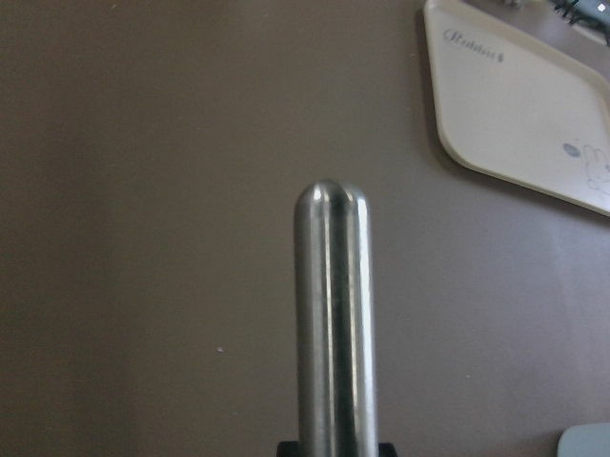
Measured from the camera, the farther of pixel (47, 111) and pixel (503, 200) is pixel (503, 200).
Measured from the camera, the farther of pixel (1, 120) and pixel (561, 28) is pixel (561, 28).
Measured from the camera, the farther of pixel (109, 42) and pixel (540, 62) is pixel (540, 62).
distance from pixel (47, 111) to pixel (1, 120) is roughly 1 in
